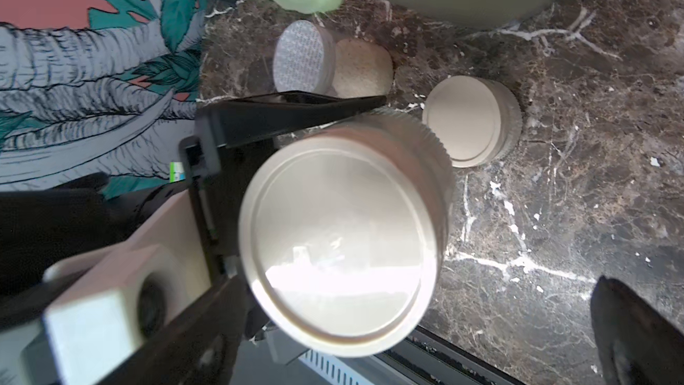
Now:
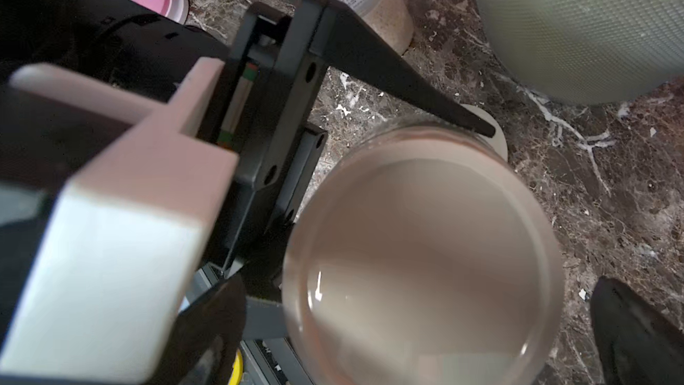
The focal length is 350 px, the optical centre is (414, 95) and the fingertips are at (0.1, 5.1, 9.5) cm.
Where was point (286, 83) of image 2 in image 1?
[221, 177]
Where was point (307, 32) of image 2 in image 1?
[210, 137]
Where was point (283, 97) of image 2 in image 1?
[225, 187]
